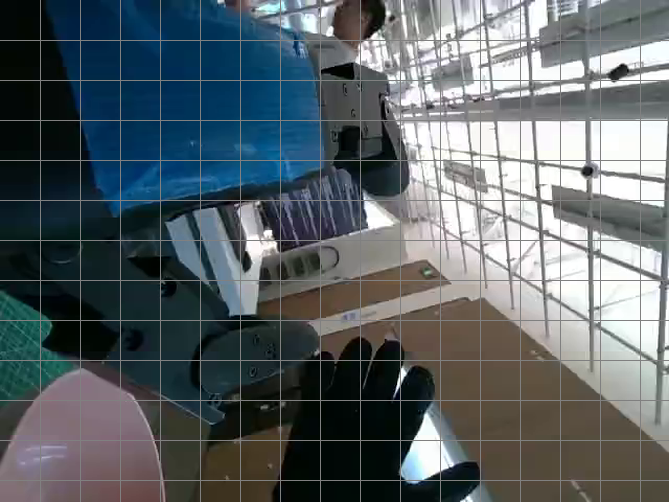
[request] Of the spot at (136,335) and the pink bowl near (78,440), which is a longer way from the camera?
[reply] pink bowl near (78,440)
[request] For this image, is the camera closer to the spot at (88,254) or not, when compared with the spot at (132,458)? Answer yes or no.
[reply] yes
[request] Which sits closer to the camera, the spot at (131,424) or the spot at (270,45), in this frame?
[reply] spot at (270,45)
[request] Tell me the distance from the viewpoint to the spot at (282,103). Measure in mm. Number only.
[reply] 63
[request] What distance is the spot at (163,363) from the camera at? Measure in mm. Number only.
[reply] 77
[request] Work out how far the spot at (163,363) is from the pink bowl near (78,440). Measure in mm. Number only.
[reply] 291
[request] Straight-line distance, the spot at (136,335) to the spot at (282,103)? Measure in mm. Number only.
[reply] 47
